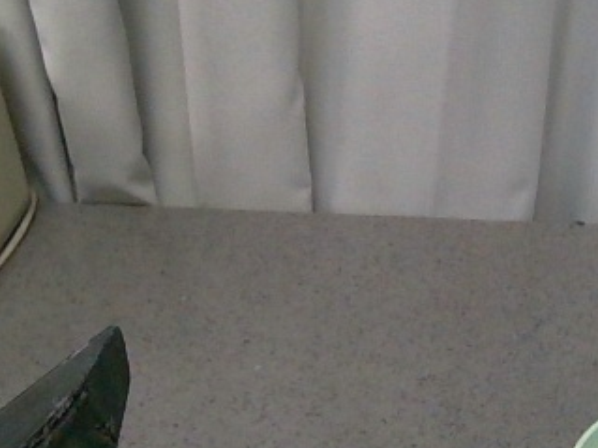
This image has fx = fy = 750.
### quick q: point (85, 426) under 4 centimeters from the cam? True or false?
false

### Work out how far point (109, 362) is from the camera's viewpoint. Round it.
Roughly 10 centimeters from the viewpoint.

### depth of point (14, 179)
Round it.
That's 63 centimeters.

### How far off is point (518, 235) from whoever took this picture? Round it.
Point (518, 235) sits about 62 centimeters away.

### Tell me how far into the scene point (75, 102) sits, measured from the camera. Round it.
Roughly 61 centimeters.

